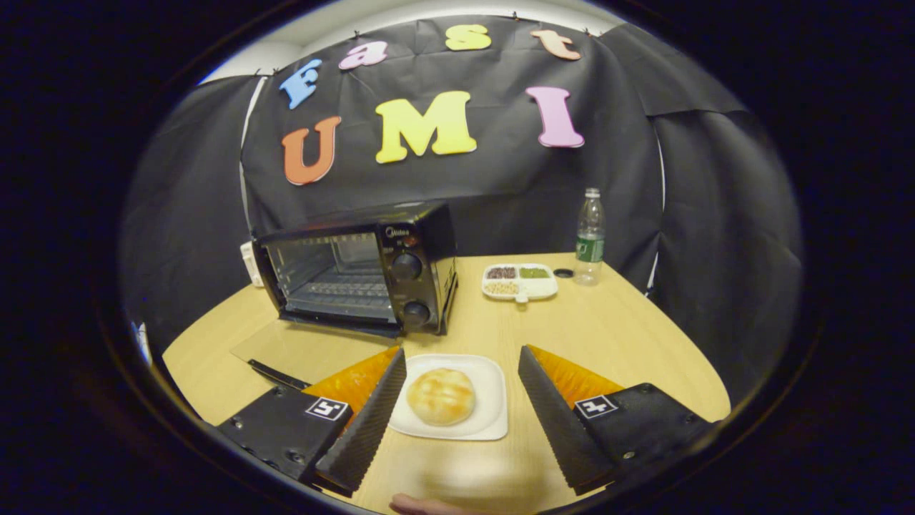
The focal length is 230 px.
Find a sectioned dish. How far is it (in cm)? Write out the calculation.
Position in the image: (520, 282)
Opposite edges: (481, 283), (557, 283)
Size in the image = 557 − 481 = 76 px
True size ≈ 16.4 cm
Depth = focal length × true size ÷ size in the image = 230 × 16.4 ÷ 76 = 49.6 cm
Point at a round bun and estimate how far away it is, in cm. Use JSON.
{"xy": [440, 395], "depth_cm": 18.9}
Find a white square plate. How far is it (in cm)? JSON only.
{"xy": [494, 400], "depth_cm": 21.3}
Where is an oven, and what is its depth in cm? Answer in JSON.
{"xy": [357, 269], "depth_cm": 50.5}
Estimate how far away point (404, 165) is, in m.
0.705
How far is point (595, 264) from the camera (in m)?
0.421
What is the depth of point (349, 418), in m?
0.063
